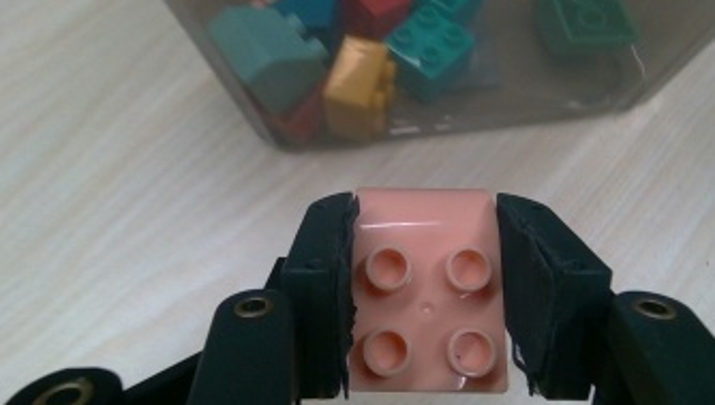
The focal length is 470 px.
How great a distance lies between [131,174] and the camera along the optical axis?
22.4 cm

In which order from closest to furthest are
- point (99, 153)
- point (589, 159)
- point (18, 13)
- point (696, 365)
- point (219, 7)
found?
point (696, 365), point (219, 7), point (589, 159), point (99, 153), point (18, 13)

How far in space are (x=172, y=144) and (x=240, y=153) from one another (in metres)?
0.03

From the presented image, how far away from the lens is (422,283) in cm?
9.9

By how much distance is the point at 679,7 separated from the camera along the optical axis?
146 mm

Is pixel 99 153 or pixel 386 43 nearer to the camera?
pixel 386 43

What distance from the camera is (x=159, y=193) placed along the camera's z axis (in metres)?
0.22

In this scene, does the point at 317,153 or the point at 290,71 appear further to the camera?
the point at 317,153

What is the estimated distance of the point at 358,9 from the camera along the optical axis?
13.4 cm

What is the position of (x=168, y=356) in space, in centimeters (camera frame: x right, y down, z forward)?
(-7.5, 6.1, 18.8)

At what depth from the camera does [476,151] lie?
0.705 feet

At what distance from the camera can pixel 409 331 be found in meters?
0.10

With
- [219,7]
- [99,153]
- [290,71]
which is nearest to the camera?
[219,7]

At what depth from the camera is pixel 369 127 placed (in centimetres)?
20.5

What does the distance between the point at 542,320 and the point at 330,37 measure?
4.18 inches

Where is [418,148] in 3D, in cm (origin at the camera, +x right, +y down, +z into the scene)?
(2.9, -2.5, 21.8)

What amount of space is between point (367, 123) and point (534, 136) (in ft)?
0.27

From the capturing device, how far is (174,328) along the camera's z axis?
19.2 cm

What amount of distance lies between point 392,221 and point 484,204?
0.02 metres

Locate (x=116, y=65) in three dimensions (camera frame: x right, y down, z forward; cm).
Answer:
(-12.6, -7.2, 25.2)

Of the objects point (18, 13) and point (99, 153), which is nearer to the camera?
point (99, 153)

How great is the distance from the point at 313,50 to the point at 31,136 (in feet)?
0.56

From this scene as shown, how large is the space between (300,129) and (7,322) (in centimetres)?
14.5
